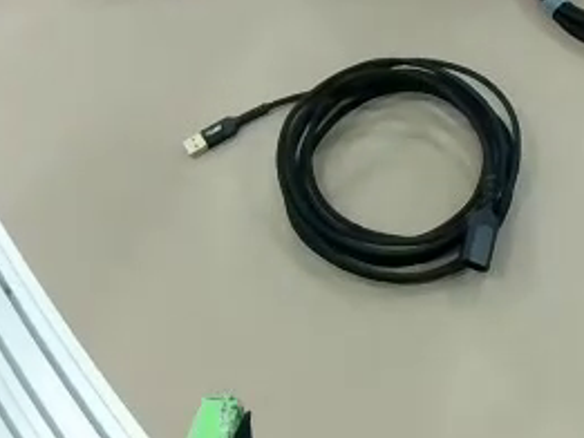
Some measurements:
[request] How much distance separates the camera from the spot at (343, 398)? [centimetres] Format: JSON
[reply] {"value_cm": 42.7}
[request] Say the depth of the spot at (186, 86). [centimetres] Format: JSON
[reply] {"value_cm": 54.3}
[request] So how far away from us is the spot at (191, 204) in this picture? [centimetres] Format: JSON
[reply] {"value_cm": 50.0}
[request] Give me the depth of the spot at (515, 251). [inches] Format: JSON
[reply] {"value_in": 17.5}
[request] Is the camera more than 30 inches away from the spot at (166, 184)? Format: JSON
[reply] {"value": false}
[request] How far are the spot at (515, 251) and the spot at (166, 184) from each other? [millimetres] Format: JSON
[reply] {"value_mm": 219}
